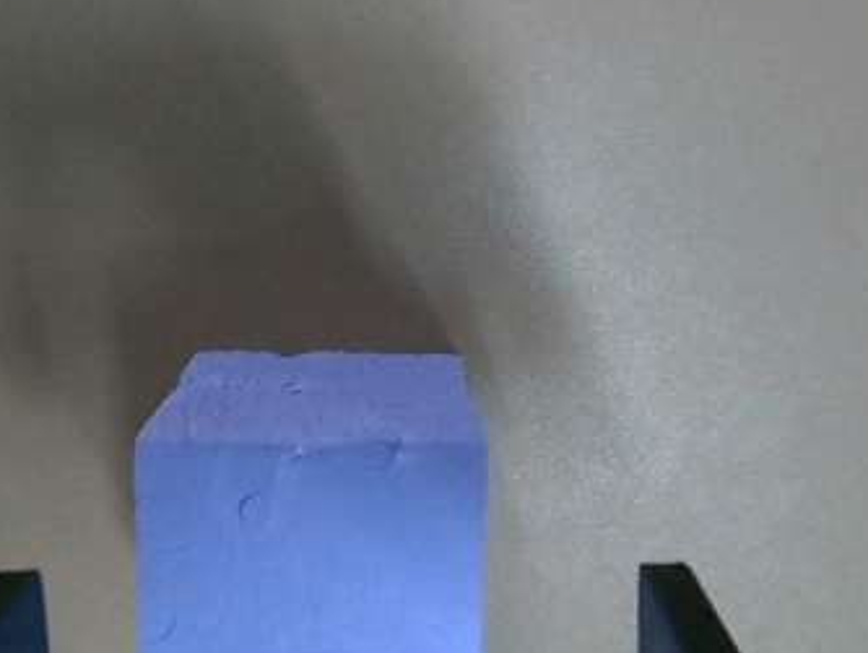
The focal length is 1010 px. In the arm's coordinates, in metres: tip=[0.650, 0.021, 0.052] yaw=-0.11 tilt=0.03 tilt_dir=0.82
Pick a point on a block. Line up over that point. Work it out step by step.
Block: pixel (310, 487)
Where the gripper would land: (345, 575)
Error right in the picture ≈ -0.005 m
Error up in the picture ≈ 0.015 m
Picture right, in the arm's axes = (cos(yaw), sin(yaw)) = (cos(-0.11), sin(-0.11)) = (0.994, -0.110)
Picture up, in the arm's axes = (-sin(yaw), cos(yaw)) = (0.110, 0.994)
Move = error right * picture right + error up * picture up = -0.005 * (0.994, -0.110) + 0.015 * (0.110, 0.994) = (-0.003, 0.015) m
Goal = tip + move = (0.650, 0.021) + (-0.003, 0.015) = (0.647, 0.036) m
Distance to move = sqrt((-0.003)^2 + 0.015^2) = 0.015 m
Lined up before the move (within 0.02 m)? 0.015 < 0.02, so yes
